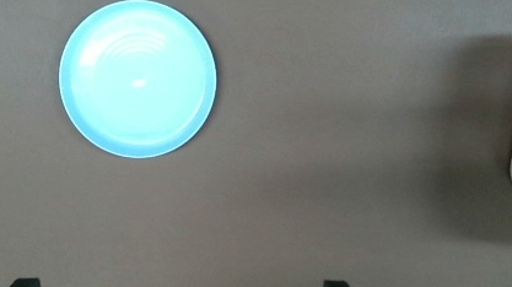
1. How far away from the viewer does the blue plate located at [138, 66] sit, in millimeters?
569 millimeters
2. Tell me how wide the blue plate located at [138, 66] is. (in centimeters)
18.4 centimeters
